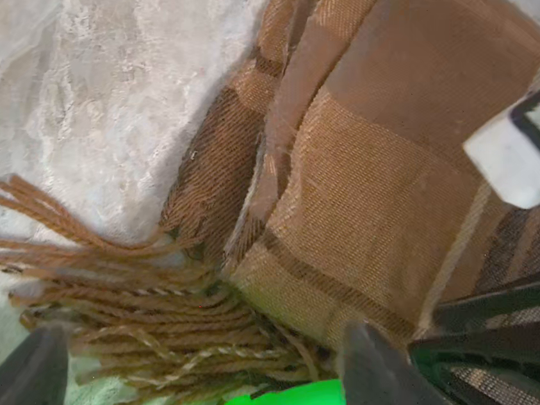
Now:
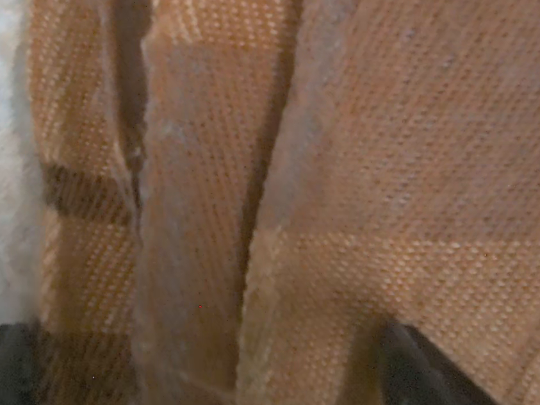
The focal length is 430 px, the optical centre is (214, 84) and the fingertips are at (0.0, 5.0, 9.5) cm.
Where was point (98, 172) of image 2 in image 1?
[270, 58]
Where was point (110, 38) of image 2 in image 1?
[295, 14]
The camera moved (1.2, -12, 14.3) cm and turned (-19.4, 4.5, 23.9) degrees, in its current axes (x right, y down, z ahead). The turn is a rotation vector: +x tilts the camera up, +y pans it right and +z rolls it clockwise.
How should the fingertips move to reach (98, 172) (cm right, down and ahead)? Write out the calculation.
In image 1: (270, 58)
Lens distortion: small
Without the rotation = (270, 58) rotated by (19.4, -4.5, -23.9) degrees = (192, -108)
Shift in y = -108 − 172 = -280 px
Pixels from centre = -108 − 84 = -192 px
Depth = (focal length × move down − pixels from centre × move ahead) ÷ shift = (430 × (-12) − (-192) × 14.3) ÷ (-280) = (-5160 − (-2745.6)) ÷ (-280) = -2414.4 ÷ (-280) = 8.6 cm
Right of the camera = (x − centre x) × depth ÷ focal length = (98 − 214) × 8.6 ÷ 430 = -2.3 cm
Down from the camera = (y − centre y) × depth ÷ focal length = (172 − 84) × 8.6 ÷ 430 = 1.8 cm
From the fingertips = (right, down, depth) − fingertips = (-2.3, 1.8, 8.6) − (0.0, 5.0, 9.5) = (-2.3, -3.2, -0.9) cm
Between the fingers? no
